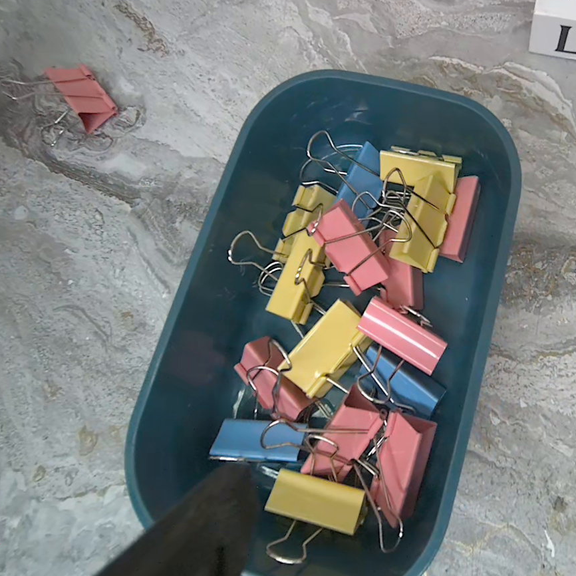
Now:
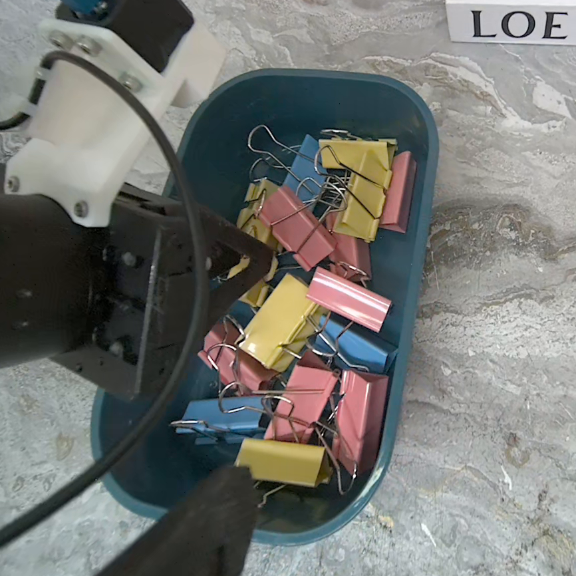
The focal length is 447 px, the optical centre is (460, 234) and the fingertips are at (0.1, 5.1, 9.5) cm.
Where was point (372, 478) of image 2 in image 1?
[425, 553]
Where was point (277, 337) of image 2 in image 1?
[322, 365]
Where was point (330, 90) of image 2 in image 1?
[398, 100]
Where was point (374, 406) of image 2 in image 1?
[421, 456]
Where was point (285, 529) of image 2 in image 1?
out of view
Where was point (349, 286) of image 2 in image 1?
[402, 320]
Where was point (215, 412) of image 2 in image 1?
[253, 442]
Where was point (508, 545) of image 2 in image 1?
out of view
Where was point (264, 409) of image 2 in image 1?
[303, 444]
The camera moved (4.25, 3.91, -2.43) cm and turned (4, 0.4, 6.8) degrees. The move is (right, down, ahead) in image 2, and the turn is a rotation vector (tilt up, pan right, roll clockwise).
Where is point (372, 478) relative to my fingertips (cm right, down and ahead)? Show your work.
In image 1: (425, 553)
Lens distortion: small
Without the rotation = (425, 553) rotated by (-4, -0.4, -6.8) degrees = (462, 605)
Parallax in y = 605 - 478 = 127 px
Pixels from centre = 605 - 234 = 371 px
Depth = (focal length * move down - pixels from centre * move ahead) / parallax = (447 * 3.91 - 371 * (-2.43)) / 127 = (1747.77 - (-901.53)) / 127 = 2649.3 / 127 = 20.9 cm
Right of the camera ≈ -4.1 cm
Down from the camera ≈ 10.6 cm
From the fingertips = (right, down, depth) - fingertips = (-4.1, 10.6, 20.9) - (0.1, 5.1, 9.5) = (-4.2, 5.5, 11.4) cm
Would closing now pinch that exact spot? no
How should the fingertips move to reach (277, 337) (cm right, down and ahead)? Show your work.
In image 1: (322, 365)
Lens distortion: small
Without the rotation = (322, 365) rotated by (-4, -0.4, -6.8) degrees = (334, 416)
Parallax in y = 416 - 337 = 79 px
Pixels from centre = 416 - 234 = 182 px
Depth = (focal length * move down - pixels from centre * move ahead) / parallax = (447 * 3.91 - 182 * (-2.43)) / 79 = (1747.77 - (-442.26)) / 79 = 2190.03 / 79 = 27.7 cm
Right of the camera ≈ -11.3 cm
Down from the camera ≈ 5.9 cm
From the fingertips = (right, down, depth) - fingertips = (-11.3, 5.9, 27.7) - (0.1, 5.1, 9.5) = (-11.4, 0.8, 18.2) cm
Would closing now pinch that exact spot? no
